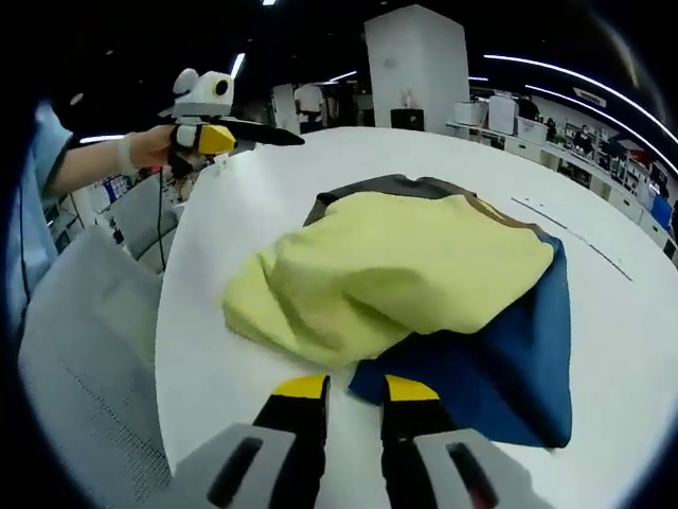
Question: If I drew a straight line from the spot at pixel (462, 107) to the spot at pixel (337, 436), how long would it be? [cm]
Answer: 282.4 centimetres

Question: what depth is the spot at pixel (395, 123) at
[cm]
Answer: 223.5 centimetres

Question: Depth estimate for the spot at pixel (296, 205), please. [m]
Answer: 0.351 metres

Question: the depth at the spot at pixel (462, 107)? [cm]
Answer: 176.6 centimetres

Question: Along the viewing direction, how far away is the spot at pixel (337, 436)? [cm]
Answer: 10.3 centimetres

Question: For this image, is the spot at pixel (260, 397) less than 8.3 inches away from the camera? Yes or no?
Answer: yes

